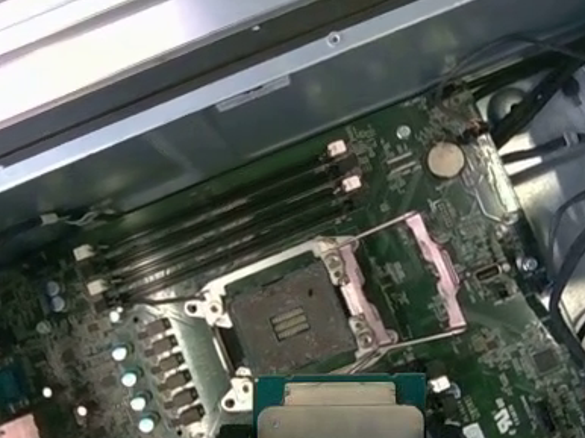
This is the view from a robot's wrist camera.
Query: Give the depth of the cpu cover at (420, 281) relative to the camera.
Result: approx. 33.0 cm
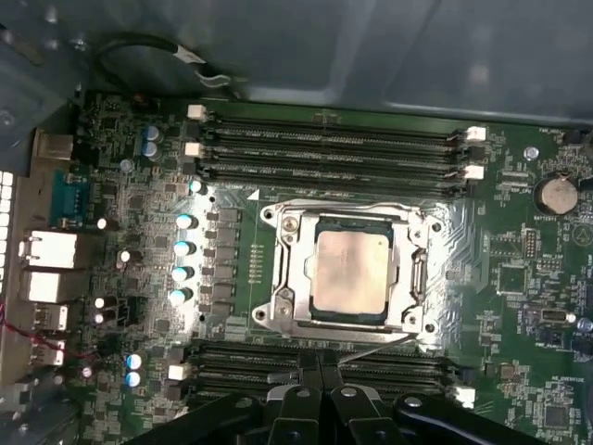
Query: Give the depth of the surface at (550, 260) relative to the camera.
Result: approx. 20.5 cm
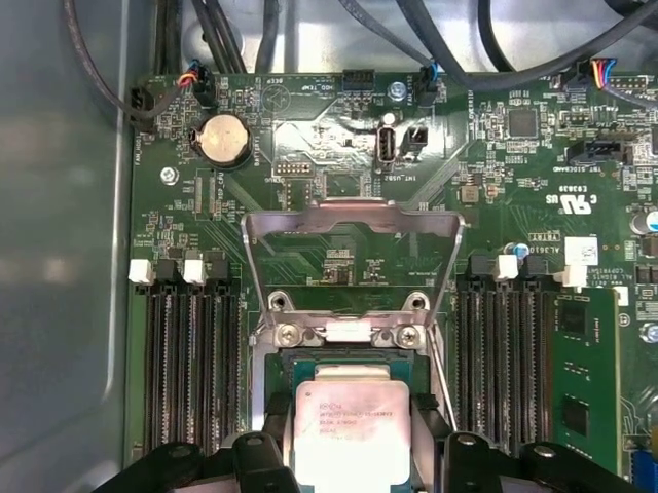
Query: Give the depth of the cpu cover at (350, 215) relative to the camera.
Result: approx. 16.7 cm
